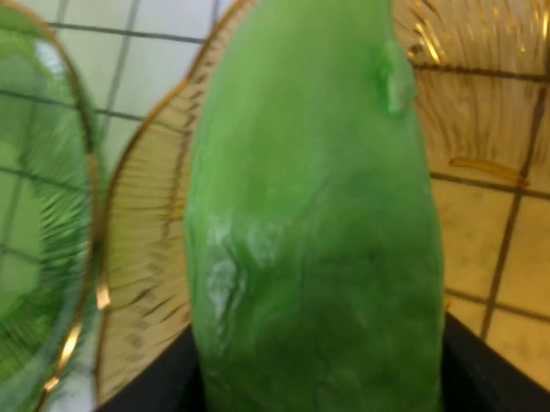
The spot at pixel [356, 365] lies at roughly 79 millimetres from the camera.
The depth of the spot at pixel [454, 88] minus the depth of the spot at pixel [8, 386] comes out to -68 millimetres.
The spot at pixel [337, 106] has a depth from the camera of 81 millimetres.
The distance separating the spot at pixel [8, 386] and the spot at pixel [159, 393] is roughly 220 millimetres.
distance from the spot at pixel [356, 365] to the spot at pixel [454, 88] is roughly 145 millimetres
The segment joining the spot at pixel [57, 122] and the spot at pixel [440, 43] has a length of 195 millimetres.
